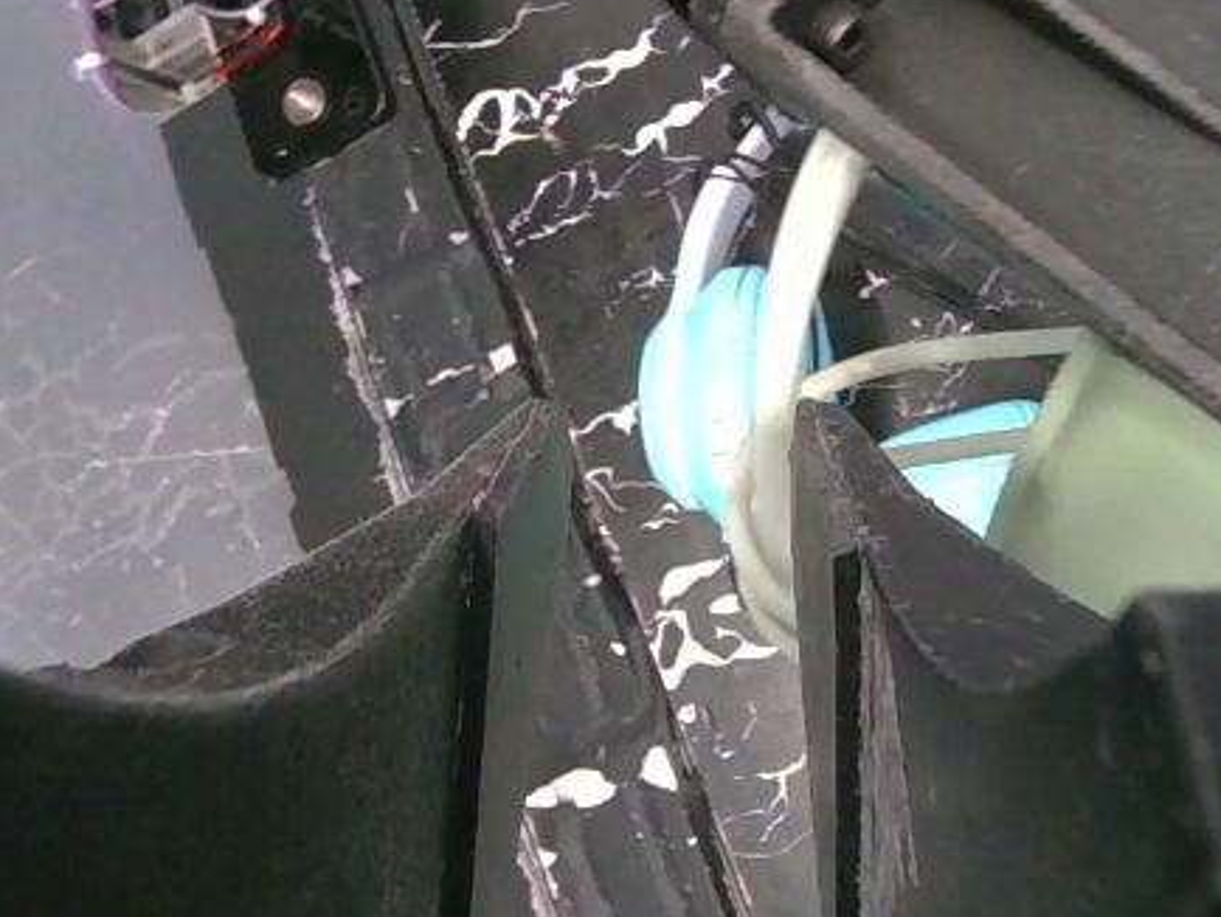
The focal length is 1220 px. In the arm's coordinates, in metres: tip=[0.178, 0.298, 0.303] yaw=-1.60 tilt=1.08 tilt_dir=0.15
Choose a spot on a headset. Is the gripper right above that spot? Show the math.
Headset: at (696, 389)
Where the gripper would land: (974, 475)
Gap right in the picture ≈ -0.074 m
Gap up in the picture ≈ 0.025 m
Picture right, in the arm's axes = (cos(yaw), sin(yaw)) = (cos(-1.60), sin(-1.60)) = (-0.029, -1.000)
Picture up, in the arm's axes = (-sin(yaw), cos(yaw)) = (1.000, -0.029)
Move = gap right * picture right + gap up * picture up = -0.074 * (-0.029, -1.000) + 0.025 * (1.000, -0.029) = (0.027, 0.073) m
Target = tip + move = (0.178, 0.298) + (0.027, 0.073) = (0.205, 0.371) m
Length of the move = sqrt(0.027^2 + 0.073^2) = 0.078 m
Lined up (within 0.02 m)? 0.078 >= 0.02, so no
